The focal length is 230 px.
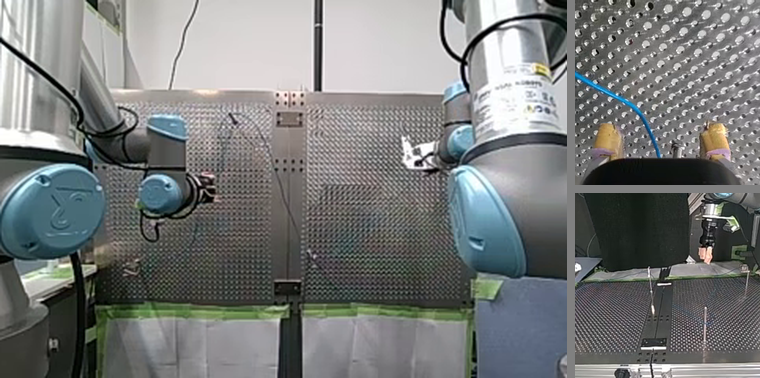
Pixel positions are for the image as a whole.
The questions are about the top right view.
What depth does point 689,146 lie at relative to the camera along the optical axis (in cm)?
32.7

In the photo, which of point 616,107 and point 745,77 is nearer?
point 745,77

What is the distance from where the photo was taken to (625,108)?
0.31m

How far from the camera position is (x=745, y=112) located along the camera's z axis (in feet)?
0.96

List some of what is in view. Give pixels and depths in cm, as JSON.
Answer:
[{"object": "small metal stub", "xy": [676, 148], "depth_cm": 32.4}]

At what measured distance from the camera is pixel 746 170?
336mm

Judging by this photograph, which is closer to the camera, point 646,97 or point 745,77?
point 745,77

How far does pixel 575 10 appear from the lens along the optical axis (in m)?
0.26

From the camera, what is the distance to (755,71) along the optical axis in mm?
266

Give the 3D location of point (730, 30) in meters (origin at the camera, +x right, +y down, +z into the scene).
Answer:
(0.065, -0.065, 0.247)

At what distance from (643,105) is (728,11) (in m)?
0.15

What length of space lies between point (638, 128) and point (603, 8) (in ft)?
0.53

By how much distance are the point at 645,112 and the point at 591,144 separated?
0.348 ft

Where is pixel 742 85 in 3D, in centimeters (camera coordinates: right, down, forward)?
(8.8, -0.8, 27.7)

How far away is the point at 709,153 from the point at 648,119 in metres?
0.20

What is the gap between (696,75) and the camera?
27.7cm

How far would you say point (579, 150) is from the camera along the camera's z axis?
13.97 inches

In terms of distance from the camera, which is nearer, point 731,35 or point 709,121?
point 731,35
